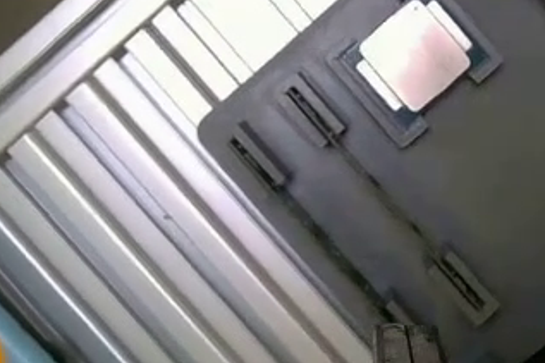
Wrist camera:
The square silver processor near (415, 55): how wide in millimetres? Leave out the unit.
=> 50
